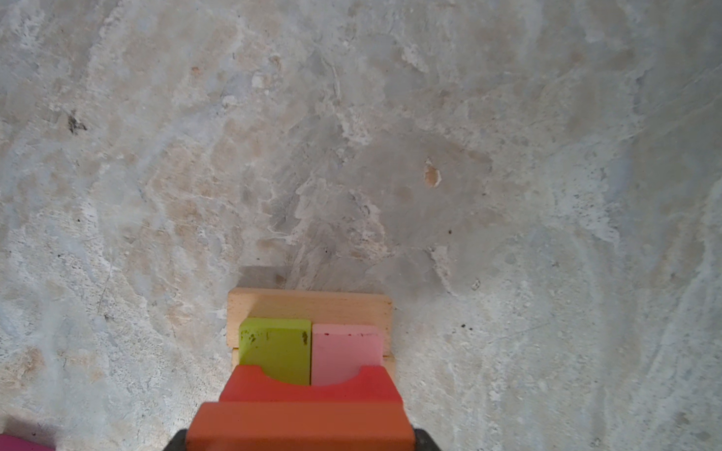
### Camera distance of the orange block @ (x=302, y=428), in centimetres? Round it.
Roughly 8 cm.

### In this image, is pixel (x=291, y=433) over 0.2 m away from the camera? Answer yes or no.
no

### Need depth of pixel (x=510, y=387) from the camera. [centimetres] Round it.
17 cm from the camera.

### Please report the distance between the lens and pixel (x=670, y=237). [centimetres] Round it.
The depth is 19 cm.

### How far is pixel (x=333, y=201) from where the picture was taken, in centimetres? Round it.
I'd estimate 16 cm.

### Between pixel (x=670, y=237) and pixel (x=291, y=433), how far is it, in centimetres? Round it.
Roughly 20 cm.

